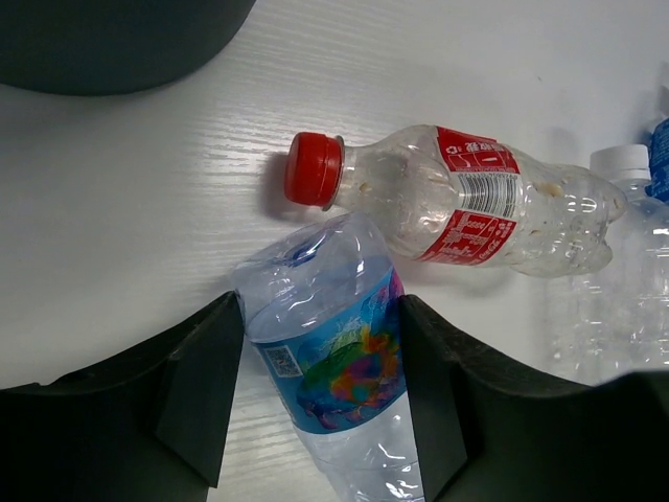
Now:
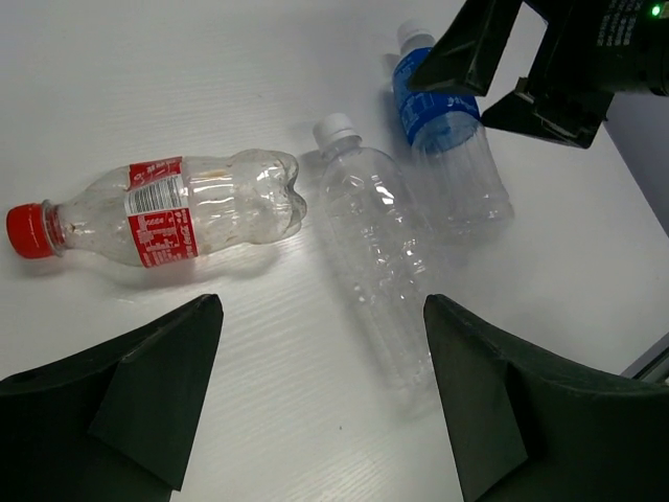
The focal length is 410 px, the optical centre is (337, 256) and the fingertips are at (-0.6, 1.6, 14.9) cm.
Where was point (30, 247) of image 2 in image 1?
[304, 188]
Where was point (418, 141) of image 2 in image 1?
out of view
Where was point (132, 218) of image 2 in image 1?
[458, 212]
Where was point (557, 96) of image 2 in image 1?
out of view
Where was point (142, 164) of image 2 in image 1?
[457, 134]
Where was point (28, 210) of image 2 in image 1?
[326, 145]
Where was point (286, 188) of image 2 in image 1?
[602, 230]
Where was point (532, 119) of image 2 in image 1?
out of view
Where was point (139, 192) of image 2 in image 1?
[473, 182]
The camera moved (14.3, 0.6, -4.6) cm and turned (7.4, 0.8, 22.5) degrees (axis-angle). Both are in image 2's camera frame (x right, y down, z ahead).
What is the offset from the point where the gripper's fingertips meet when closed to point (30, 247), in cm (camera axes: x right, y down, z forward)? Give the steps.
In image 1: (304, 188)
Lens distortion: small
Without the rotation = (304, 188) rotated by (-7.4, -0.8, -22.5) degrees = (286, 259)
Disparity in x = 286 - 30 = 256 px
Pixels from centre = 286 - 337 = -51 px
Depth = (focal length * move right - pixels from centre * move ahead) / disparity = (410 * 14.3 - (-51) * (-4.6)) / 256 = (5863 - 234.6) / 256 = 5628.4 / 256 = 22.0 cm
Right of the camera ~ -16.7 cm
Down from the camera ~ -0.5 cm
From the fingertips = (right, down, depth) - fingertips = (-16.7, -0.5, 22.0) - (-0.6, 1.6, 14.9) = (-16.1, -2.1, 7.1) cm
Between the fingers? no
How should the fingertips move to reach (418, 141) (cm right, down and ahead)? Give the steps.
In image 1: out of view, so can't triangulate
Estimated depth ~ 33.9 cm
Right of the camera = (x - centre x) * depth / focal length = (418 - 337) * 33.9 / 410 = 6.7 cm
Down from the camera = (y - centre y) * depth / focal length = (141 - 256) * 33.9 / 410 = -9.5 cm
From the fingertips = (right, down, depth) - fingertips = (6.7, -9.5, 33.9) - (-0.6, 1.6, 14.9) = (7.3, -11.1, 19.0) cm
Between the fingers? no
